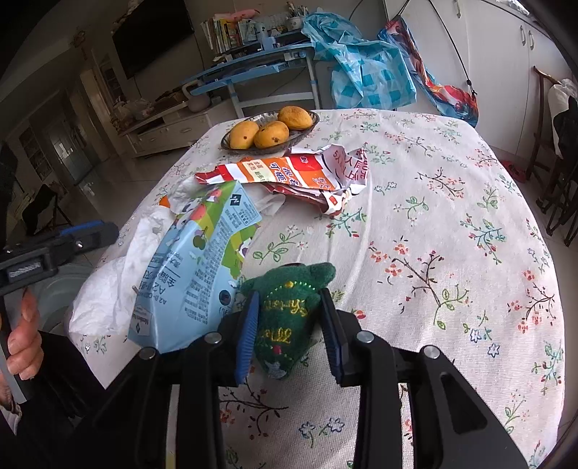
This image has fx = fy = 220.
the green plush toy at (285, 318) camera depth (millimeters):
99
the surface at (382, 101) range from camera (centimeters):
81.0
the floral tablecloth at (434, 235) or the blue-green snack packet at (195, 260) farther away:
floral tablecloth
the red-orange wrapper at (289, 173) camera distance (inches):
7.3
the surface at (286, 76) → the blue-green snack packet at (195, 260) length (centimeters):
149.3
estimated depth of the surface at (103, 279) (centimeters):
16.7
